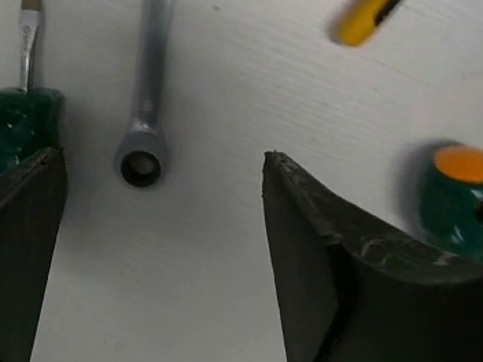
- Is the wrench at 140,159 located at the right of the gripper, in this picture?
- Nope
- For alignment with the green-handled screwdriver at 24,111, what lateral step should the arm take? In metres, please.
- 0.051 metres left
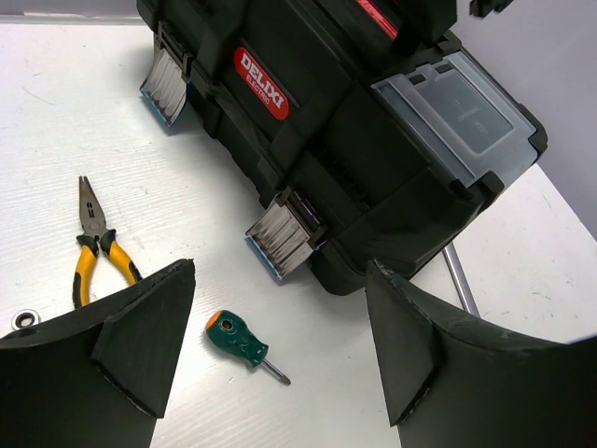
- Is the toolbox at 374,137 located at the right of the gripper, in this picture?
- Yep
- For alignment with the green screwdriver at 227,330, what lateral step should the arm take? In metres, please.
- 0.052 metres left
